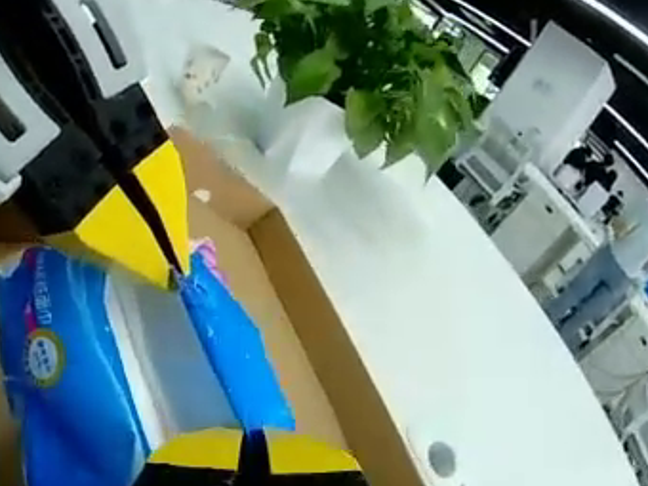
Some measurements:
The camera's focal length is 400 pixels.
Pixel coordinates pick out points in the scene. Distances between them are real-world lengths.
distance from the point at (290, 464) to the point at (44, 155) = 0.098 meters.
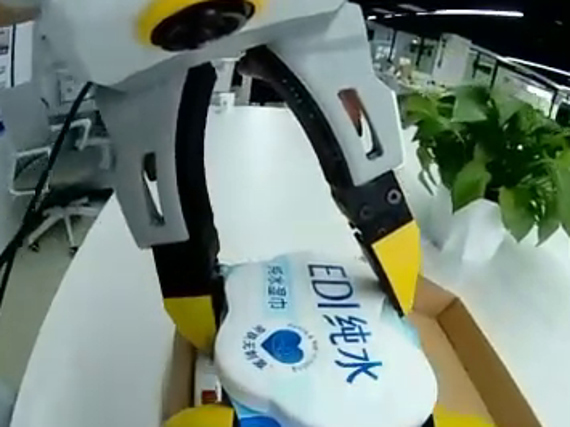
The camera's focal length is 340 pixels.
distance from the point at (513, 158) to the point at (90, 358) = 0.595 meters.
